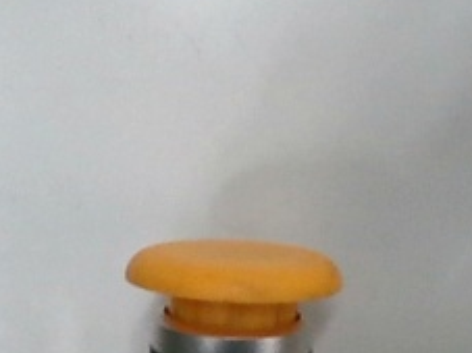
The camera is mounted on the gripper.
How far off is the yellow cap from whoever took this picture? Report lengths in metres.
0.139
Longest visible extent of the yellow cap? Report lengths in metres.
0.037
